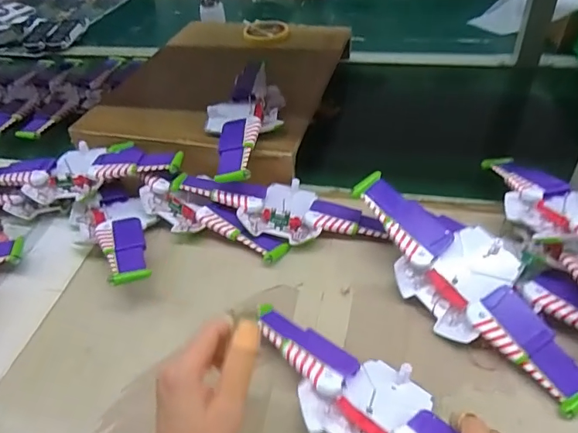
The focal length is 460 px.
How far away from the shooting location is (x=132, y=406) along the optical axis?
0.424 m

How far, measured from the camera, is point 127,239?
536 mm

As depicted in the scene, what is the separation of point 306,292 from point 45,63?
2.841ft

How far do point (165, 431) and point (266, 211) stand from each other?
30.8 centimetres

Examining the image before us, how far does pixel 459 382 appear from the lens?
0.422 metres

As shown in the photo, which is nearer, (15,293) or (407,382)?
(407,382)

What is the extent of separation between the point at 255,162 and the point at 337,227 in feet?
0.479

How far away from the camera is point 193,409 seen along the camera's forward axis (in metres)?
0.310

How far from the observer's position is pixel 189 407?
31.0 cm

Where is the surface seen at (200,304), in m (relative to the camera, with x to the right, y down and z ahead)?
(-0.099, 0.099, 0.515)

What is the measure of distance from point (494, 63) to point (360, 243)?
57.7 cm

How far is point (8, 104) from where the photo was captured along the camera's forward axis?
0.860m

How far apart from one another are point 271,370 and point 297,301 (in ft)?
0.290

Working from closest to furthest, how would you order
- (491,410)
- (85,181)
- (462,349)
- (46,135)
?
(491,410), (462,349), (85,181), (46,135)

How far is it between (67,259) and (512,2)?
1062mm

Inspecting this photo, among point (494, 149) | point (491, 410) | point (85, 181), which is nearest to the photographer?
point (491, 410)

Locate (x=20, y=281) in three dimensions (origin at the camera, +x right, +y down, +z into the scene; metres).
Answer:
(-0.325, 0.079, 0.554)

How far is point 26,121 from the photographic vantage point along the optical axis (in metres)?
0.821

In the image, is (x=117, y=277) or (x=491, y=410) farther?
(x=117, y=277)

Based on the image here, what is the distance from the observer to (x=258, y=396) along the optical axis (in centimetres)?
42.0

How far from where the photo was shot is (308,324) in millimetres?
481

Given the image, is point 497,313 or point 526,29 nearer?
point 497,313

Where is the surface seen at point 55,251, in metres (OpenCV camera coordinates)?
(-0.300, 0.045, 0.588)
